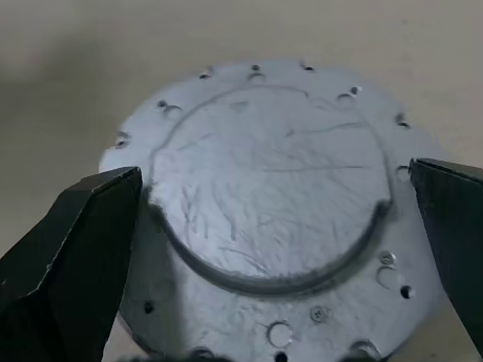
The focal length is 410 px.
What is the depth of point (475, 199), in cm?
7.4
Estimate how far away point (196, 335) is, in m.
0.08
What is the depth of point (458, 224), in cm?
7.9
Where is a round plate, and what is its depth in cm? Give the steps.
Pixel: (280, 241)
Endpoints: (138, 222), (420, 217)
Apparent size = √((420 - 138)² + (222 - 217)²) = 282 px
Physical size ≈ 6.4 cm
Distance = focal length · physical size / apparent size = 410 · 6.4 / 282 = 9.3 cm
